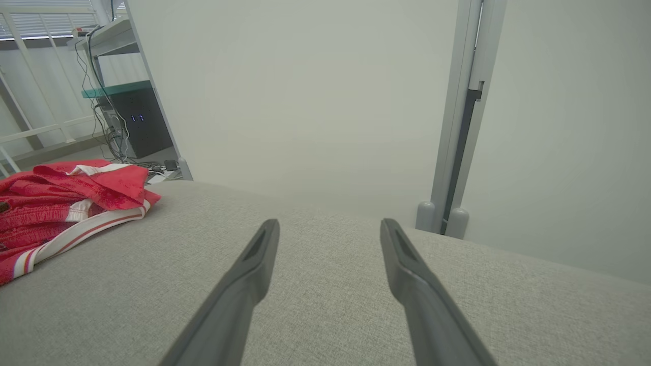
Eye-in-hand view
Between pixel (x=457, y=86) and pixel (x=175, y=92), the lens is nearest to pixel (x=457, y=86).
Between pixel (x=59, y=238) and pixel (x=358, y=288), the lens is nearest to pixel (x=358, y=288).
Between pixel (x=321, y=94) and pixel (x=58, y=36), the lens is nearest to pixel (x=321, y=94).
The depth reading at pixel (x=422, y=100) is 50.6 cm.
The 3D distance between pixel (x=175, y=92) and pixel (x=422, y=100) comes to 81.2 cm.
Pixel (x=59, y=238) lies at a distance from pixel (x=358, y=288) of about 36.8 cm.
